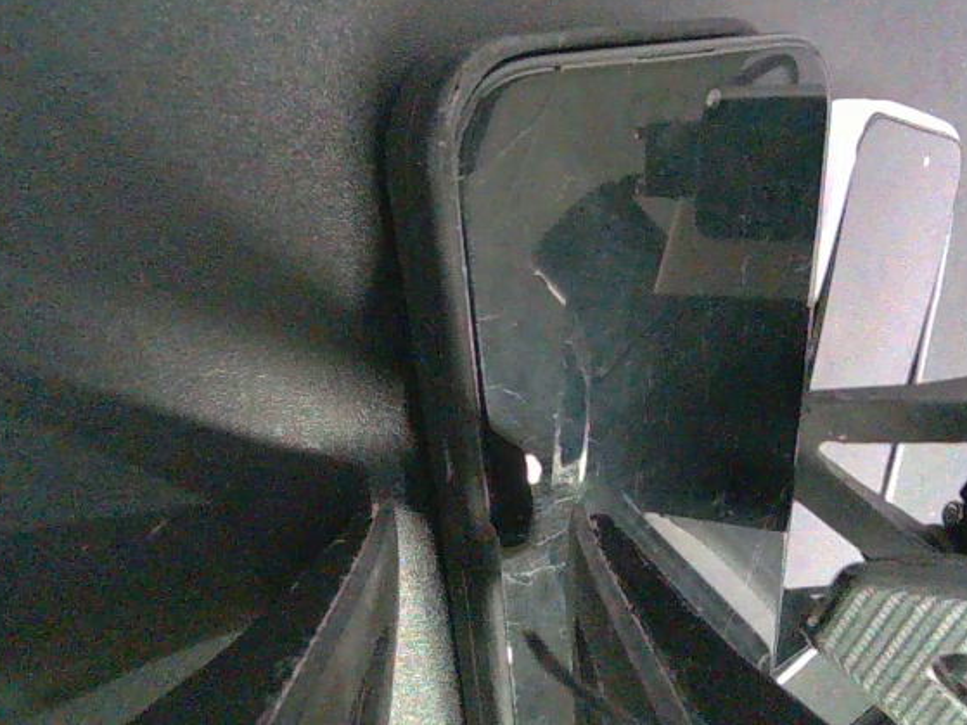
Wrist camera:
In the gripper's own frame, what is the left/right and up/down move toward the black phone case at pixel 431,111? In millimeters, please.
6mm left; 59mm up
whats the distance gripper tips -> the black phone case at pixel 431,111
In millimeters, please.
approx 59mm
